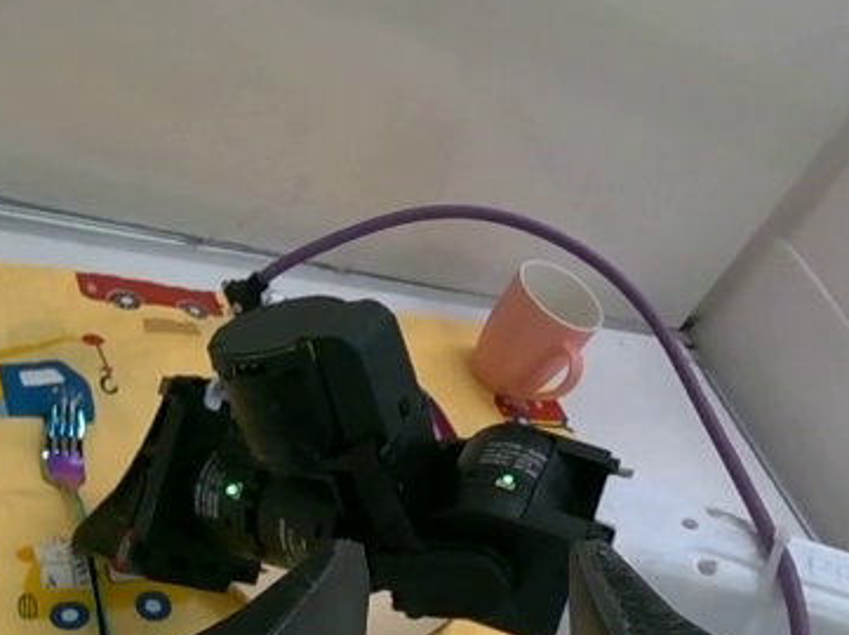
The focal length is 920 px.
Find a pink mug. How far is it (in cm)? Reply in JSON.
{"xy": [535, 330], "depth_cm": 74.4}
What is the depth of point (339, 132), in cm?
71.9
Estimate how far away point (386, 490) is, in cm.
35.7
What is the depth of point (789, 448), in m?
1.014
